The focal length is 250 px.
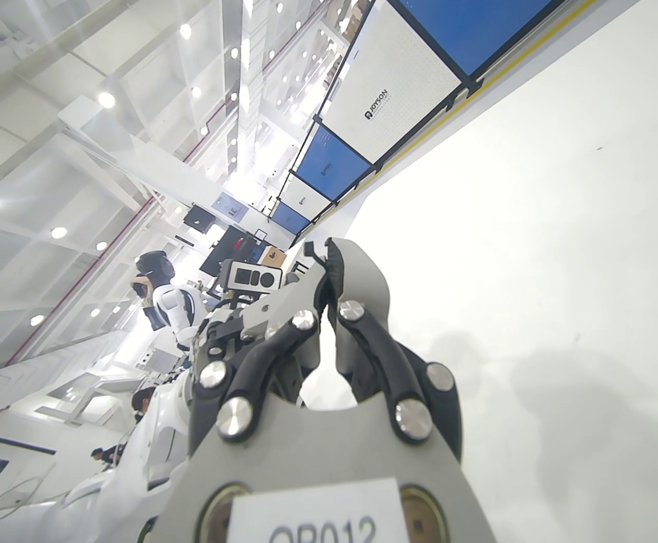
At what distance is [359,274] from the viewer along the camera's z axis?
0.359ft

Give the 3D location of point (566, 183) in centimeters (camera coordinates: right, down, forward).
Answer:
(21.9, -7.0, 22.0)

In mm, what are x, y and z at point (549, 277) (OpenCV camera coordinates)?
(174, 16, 187)

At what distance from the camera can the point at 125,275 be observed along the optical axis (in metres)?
5.59

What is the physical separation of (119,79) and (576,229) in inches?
258.67

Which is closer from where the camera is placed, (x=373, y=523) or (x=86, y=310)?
(x=373, y=523)

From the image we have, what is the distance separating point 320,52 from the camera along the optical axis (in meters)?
5.65

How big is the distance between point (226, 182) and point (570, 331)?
6.94 metres

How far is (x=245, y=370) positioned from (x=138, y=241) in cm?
720.4

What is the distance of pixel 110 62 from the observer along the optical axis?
3.95 m

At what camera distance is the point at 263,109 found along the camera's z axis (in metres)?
5.87

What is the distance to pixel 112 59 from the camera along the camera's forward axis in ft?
12.98

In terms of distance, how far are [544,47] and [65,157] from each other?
22.300 ft

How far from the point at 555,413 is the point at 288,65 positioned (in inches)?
291.88

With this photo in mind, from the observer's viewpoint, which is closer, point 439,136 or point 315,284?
point 315,284

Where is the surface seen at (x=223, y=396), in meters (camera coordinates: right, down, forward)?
(-0.033, 0.042, 0.069)

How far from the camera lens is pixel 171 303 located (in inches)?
53.32

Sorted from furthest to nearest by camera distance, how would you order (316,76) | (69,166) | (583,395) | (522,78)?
(316,76), (69,166), (522,78), (583,395)

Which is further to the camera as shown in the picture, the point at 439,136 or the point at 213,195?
the point at 213,195

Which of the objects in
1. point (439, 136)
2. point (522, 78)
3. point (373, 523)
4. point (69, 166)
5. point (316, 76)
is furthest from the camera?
point (316, 76)

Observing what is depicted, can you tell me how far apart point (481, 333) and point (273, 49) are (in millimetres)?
7410

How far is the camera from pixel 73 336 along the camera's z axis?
17.695 ft

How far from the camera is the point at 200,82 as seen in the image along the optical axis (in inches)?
193.94
